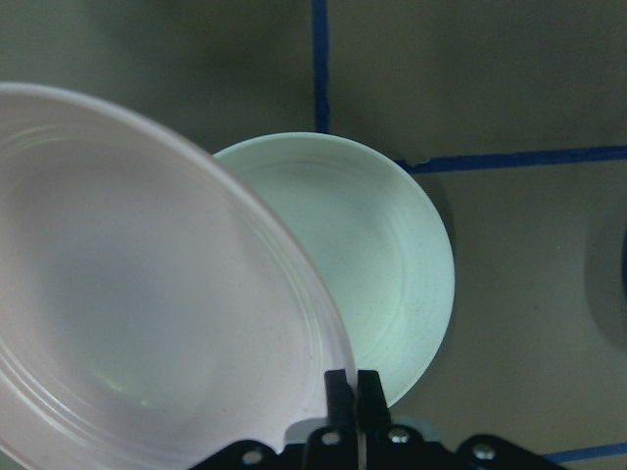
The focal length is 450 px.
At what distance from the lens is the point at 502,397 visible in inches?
13.13

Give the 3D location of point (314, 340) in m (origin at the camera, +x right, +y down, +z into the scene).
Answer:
(-0.001, 0.041, 0.176)

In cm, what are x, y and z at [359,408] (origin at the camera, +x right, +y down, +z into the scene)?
(1.2, 5.2, 13.6)

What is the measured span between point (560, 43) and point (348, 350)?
0.798 feet

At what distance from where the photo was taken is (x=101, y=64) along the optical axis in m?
0.255

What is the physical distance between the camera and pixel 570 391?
339mm

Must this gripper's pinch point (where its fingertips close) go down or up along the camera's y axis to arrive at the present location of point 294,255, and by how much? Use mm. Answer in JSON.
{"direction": "up", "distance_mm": 51}

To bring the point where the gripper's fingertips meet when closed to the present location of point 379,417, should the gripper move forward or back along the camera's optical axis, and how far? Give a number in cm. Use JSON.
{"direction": "back", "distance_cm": 3.3}

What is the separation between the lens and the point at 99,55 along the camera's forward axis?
0.833 ft

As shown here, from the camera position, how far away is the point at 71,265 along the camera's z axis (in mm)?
187

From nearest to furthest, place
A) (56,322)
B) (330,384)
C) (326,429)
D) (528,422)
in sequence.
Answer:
(326,429)
(330,384)
(56,322)
(528,422)

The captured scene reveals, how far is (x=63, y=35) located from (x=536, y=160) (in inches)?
11.57

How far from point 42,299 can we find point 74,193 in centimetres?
5.4

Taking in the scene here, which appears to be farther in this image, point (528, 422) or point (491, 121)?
point (528, 422)

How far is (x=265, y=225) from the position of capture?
160 mm

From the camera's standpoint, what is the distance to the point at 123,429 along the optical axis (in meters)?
0.212

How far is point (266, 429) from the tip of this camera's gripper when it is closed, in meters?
0.052

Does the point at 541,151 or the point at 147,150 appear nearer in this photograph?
the point at 147,150

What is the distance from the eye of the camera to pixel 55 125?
6.18 inches

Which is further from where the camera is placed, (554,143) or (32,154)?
(554,143)

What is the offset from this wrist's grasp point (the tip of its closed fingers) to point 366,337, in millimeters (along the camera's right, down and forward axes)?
(21, 10, 139)

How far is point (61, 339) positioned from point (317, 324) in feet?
0.393

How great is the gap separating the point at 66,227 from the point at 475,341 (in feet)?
0.874

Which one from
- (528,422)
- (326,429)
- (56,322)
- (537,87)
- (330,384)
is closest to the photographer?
(326,429)

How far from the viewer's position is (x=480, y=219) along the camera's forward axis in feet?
0.987

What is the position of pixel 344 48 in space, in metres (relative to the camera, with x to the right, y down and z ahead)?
(0.016, -0.110, 0.267)

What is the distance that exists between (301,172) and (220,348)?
119 millimetres
